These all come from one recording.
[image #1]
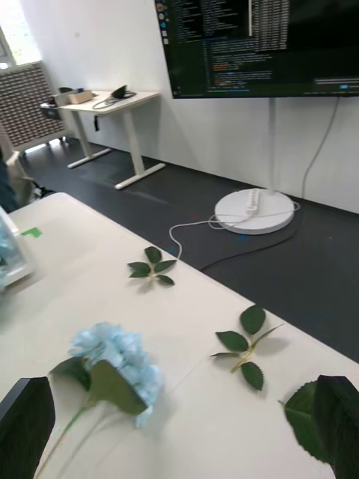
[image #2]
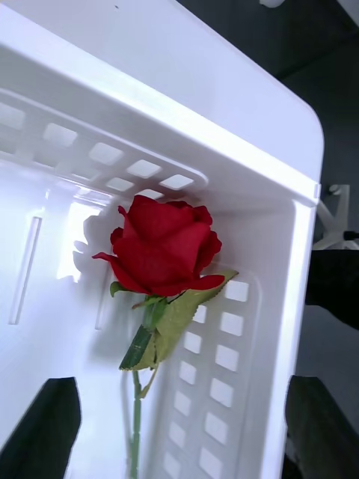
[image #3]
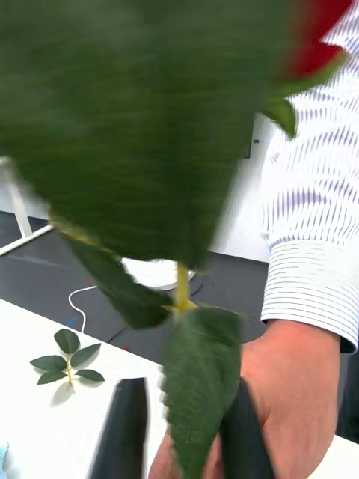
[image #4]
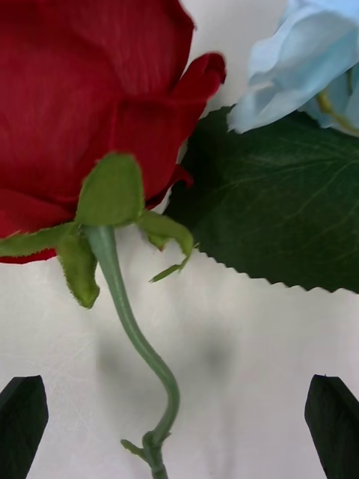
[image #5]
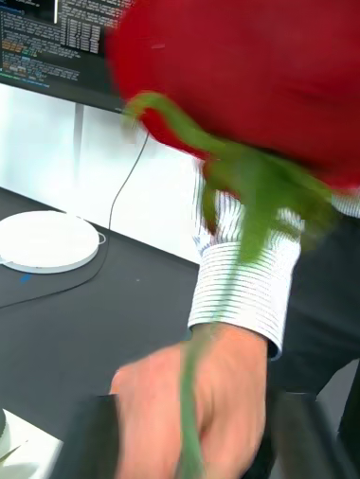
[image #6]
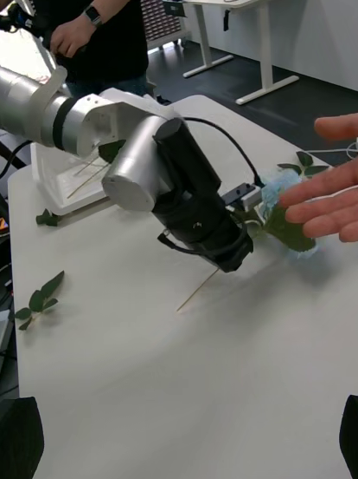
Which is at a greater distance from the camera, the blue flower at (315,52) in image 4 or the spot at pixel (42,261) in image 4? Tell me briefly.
Farther: the spot at pixel (42,261) in image 4

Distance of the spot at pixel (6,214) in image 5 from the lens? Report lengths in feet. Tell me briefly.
About 7.0 feet.

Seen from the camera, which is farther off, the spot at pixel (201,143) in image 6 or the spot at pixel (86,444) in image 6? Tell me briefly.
The spot at pixel (201,143) in image 6, by depth.

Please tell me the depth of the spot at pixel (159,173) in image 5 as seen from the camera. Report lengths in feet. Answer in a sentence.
It's roughly 6.3 feet from the lens.

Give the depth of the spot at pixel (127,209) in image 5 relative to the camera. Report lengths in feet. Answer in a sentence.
The spot at pixel (127,209) in image 5 sits about 6.8 feet away.

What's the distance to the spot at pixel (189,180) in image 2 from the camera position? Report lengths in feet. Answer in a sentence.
Its depth is about 0.6 feet.

